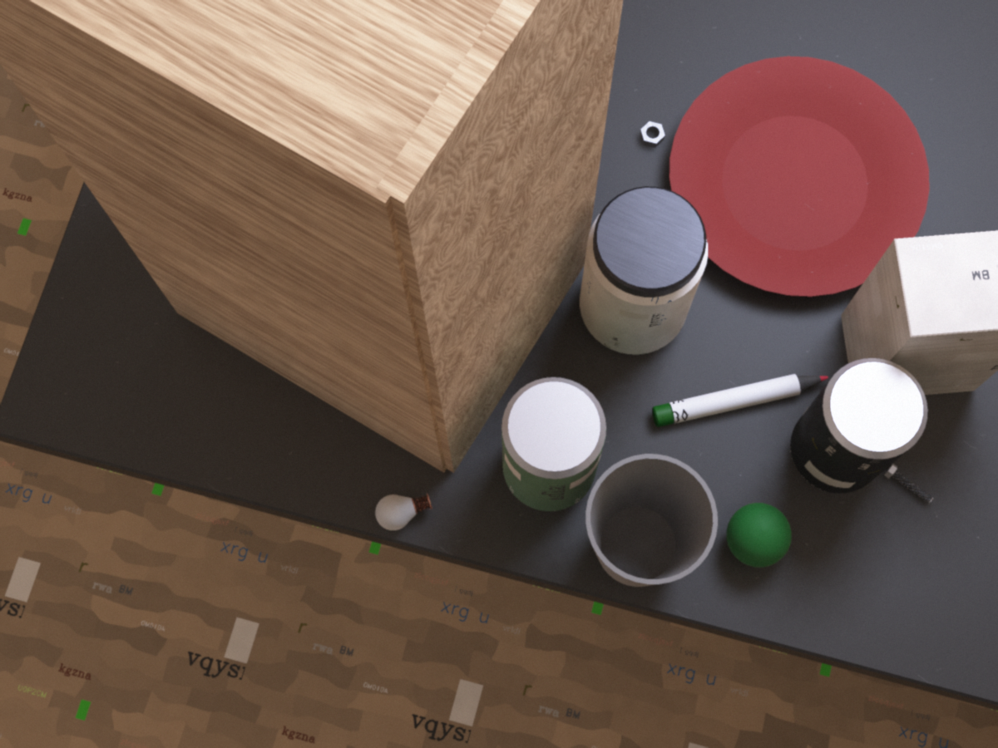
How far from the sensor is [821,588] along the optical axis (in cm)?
101.5

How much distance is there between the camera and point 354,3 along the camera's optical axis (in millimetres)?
580

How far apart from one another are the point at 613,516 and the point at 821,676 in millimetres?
725

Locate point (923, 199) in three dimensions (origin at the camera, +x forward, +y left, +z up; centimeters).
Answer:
(107.0, -31.0, 12.7)

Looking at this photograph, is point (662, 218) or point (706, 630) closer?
point (662, 218)

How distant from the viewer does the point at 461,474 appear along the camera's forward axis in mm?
1039

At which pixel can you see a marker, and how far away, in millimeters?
(733,399), 1037 millimeters

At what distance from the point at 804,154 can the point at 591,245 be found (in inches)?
9.25

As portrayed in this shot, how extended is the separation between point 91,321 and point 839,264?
0.547m

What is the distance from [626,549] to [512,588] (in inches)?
26.55

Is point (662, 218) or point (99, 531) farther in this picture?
point (99, 531)

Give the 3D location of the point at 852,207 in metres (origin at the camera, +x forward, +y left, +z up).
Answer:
(1.087, -0.262, 0.124)

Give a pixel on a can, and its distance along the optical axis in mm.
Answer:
(551,443), 919 mm

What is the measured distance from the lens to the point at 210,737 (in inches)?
64.42

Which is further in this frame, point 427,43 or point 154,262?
point 154,262

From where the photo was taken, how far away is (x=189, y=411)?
1053 millimetres

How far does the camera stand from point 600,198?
109.5 cm

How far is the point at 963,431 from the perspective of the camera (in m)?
1.044

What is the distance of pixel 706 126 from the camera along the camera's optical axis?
1.094 m
